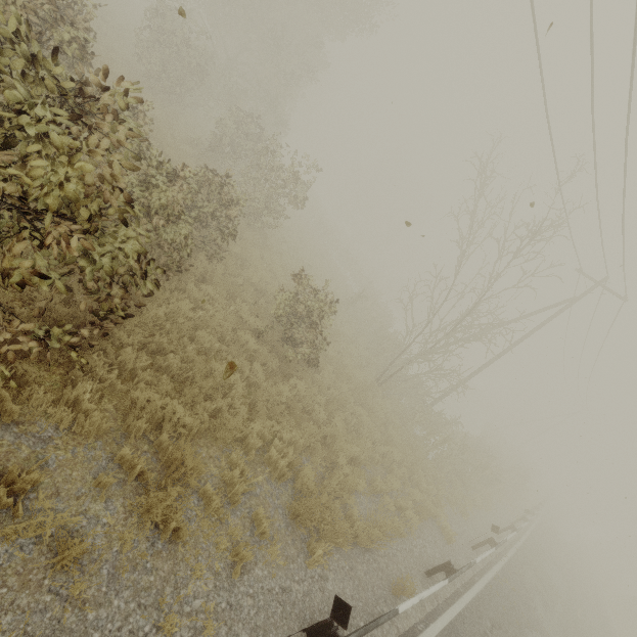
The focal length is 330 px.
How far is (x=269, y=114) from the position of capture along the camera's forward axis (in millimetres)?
23633

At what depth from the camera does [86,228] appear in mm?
3616

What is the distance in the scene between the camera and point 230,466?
5.63m

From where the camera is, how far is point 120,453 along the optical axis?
4135mm

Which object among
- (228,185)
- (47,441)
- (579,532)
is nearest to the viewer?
(47,441)

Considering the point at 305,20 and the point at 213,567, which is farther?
the point at 305,20

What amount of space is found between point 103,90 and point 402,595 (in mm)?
9863

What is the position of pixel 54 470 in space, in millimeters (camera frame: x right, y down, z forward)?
(-2939, 1700, 3628)

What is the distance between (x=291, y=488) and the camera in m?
6.46

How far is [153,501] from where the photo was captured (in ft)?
12.9

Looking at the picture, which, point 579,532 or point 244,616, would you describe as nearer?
point 244,616

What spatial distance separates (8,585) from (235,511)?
2.76m

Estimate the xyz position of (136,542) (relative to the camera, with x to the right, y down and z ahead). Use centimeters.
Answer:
(-212, 261, 379)

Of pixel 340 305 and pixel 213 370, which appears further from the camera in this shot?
pixel 340 305

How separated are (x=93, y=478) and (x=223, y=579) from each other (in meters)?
2.14

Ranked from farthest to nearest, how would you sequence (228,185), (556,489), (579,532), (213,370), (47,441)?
(556,489), (579,532), (228,185), (213,370), (47,441)

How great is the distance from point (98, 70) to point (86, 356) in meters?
3.77

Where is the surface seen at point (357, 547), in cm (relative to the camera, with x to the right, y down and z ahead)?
(82, 483, 686)

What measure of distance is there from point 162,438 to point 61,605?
2.00m

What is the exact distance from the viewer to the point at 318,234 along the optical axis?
1366 inches

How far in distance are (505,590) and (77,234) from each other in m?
15.8
